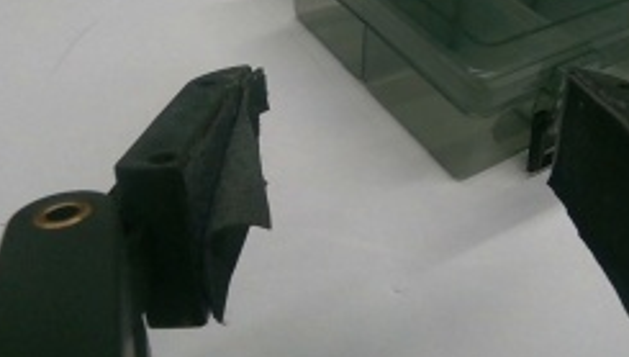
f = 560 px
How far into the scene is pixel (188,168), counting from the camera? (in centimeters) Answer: Maybe 7.9 cm.
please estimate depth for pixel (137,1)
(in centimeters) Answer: 27.4 cm, roughly.
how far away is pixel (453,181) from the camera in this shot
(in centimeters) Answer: Close to 19.2 cm.
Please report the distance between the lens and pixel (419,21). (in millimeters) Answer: That's 180 mm.
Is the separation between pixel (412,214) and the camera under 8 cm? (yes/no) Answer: No
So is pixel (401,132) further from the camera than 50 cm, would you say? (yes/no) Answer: No
